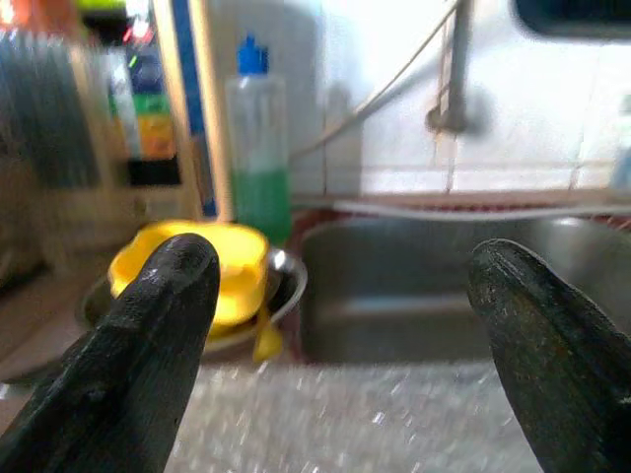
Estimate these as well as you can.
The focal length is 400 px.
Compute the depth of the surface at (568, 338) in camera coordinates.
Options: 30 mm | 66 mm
66 mm

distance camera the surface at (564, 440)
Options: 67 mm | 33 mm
67 mm

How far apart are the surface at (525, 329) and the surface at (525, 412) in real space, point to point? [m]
0.016 m

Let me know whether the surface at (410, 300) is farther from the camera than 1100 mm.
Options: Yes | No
No

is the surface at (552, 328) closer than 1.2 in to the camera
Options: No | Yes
No

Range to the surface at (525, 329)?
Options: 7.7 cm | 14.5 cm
7.7 cm

